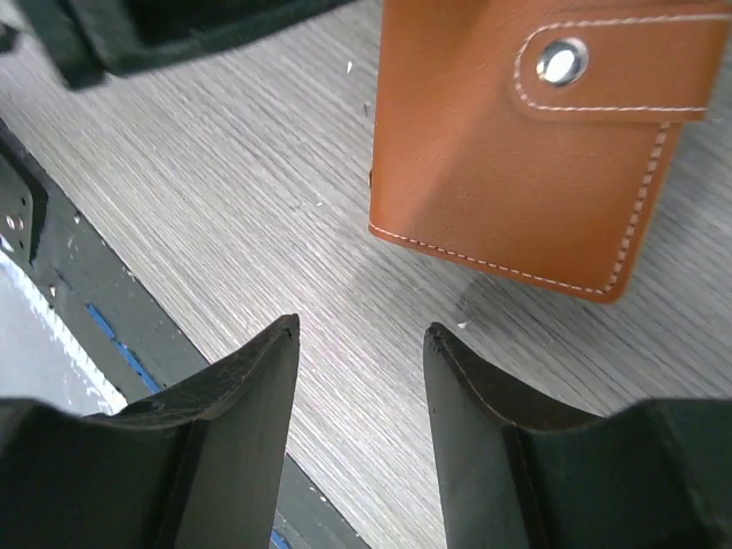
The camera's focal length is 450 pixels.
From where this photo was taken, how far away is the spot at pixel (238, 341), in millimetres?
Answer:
~225 mm
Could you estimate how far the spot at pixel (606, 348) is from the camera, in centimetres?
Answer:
~12.9 cm
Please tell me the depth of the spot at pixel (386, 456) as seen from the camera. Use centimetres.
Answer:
~19.2 cm
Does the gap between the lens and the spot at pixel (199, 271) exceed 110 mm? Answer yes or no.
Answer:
Yes
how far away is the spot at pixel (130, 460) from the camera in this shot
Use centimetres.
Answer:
~5.0 cm
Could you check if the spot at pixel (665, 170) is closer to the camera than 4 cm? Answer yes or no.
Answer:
No
